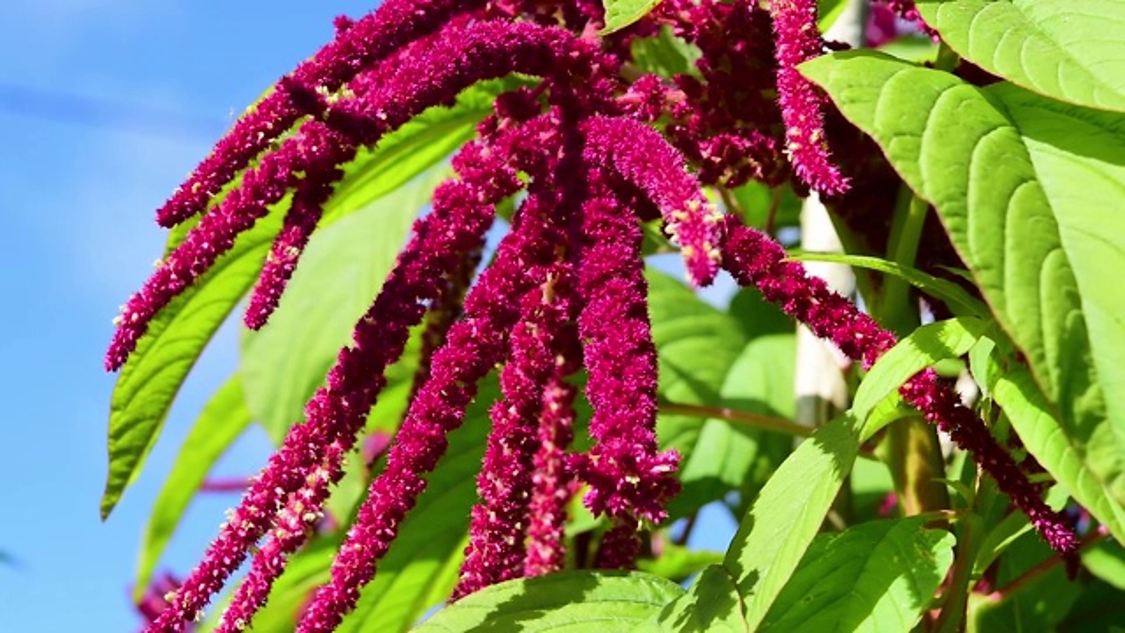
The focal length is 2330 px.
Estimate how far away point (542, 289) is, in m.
0.924
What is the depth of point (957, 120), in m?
0.828
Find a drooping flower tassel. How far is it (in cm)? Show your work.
Position in the image: (619, 373)
Endpoints: (605, 190), (630, 560)
Size in the image = sqrt((630 - 605)**2 + (560 - 190)**2) = 371 px
Actual size ~ 13.3 cm
Distance = focal length * actual size / size in the image = 2330 * 13.3 / 371 = 83.5 cm
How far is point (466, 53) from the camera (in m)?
0.916
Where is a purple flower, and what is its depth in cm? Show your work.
Position in the image: (867, 350)
Endpoints: (726, 220), (1074, 537)
Size in the image = sqrt((1074 - 726)**2 + (537 - 220)**2) = 471 px
Actual size ~ 17.6 cm
Distance = focal length * actual size / size in the image = 2330 * 17.6 / 471 = 87.1 cm
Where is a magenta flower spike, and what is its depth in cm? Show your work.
Position in the image: (338, 148)
Endpoints: (106, 356), (556, 29)
Size in the image = sqrt((556 - 106)**2 + (356 - 29)**2) = 556 px
Actual size ~ 21.9 cm
Distance = focal length * actual size / size in the image = 2330 * 21.9 / 556 = 91.8 cm
